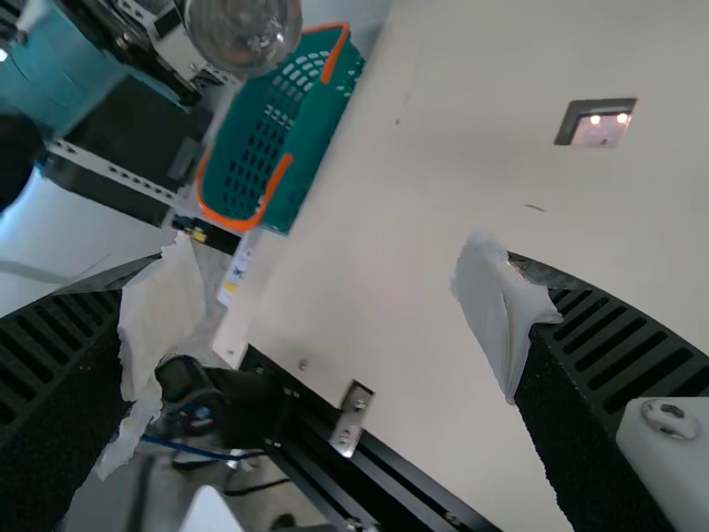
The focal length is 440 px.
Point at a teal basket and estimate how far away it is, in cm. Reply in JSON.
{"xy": [284, 115], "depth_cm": 89.1}
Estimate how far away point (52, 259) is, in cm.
217.6
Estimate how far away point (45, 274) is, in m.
2.163
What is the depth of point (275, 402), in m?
0.579
